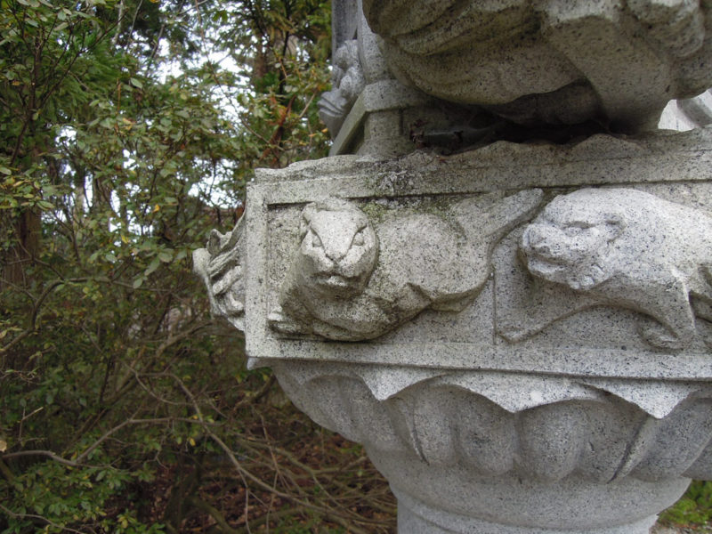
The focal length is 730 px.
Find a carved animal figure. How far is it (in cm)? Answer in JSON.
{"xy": [389, 264], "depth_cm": 67.1}
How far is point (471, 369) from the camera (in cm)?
68.1
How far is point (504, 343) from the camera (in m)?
0.670
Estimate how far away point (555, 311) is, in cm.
65.0
